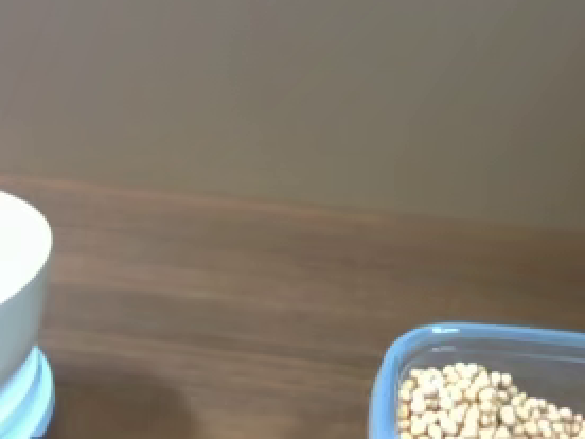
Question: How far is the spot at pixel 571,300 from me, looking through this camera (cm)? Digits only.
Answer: 49.8

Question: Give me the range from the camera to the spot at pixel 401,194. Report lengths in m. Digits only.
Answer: 0.622

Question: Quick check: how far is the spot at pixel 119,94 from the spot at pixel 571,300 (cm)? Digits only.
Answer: 42.0

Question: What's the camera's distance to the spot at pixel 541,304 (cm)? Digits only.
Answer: 49.1

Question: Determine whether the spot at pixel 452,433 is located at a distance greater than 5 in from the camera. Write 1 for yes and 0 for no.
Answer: 1

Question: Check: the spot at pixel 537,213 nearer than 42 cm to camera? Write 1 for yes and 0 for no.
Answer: 0

